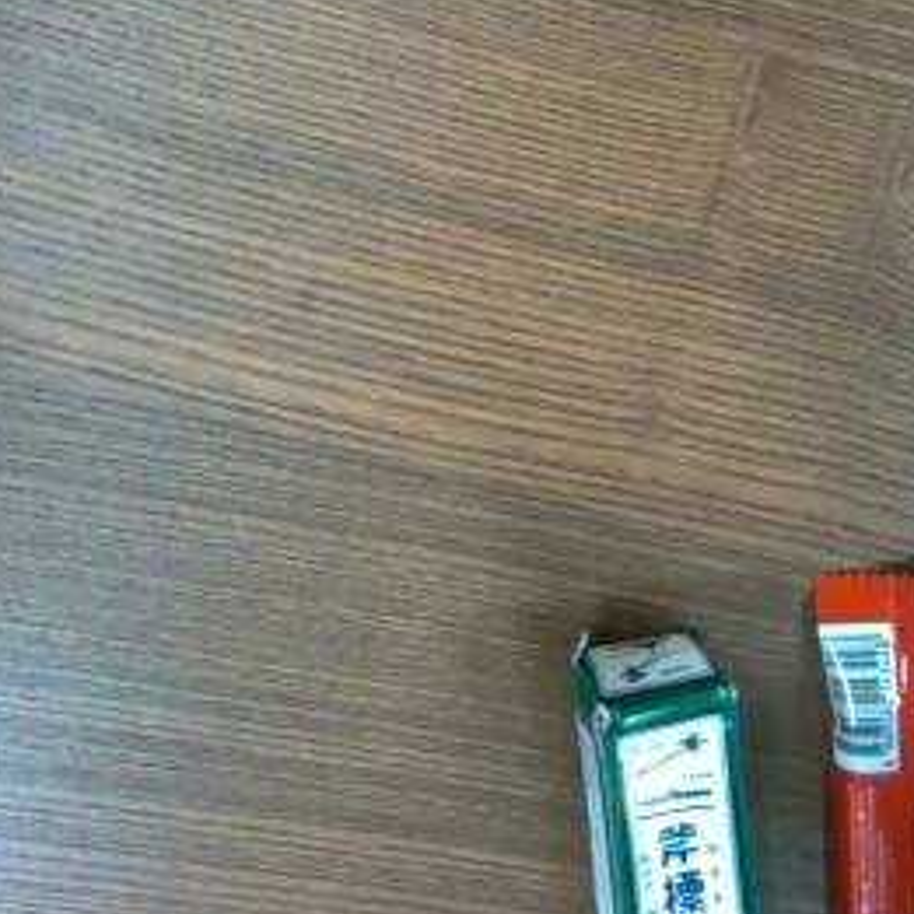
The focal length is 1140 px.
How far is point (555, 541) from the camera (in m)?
0.244
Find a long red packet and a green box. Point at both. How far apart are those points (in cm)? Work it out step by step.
Long red packet: at (894, 614), depth ≈ 24.7 cm
Green box: at (660, 702), depth ≈ 22.3 cm
Difference across the image ≈ 5.5 cm
Depth difference = 24.7 − 22.3 = 2.4 cm
Straight-line distance = √(difference across the image² + depth difference²) = √(5.5² + 2.4²) = 6.0 cm
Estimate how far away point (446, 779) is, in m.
0.248
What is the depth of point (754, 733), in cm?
25.4
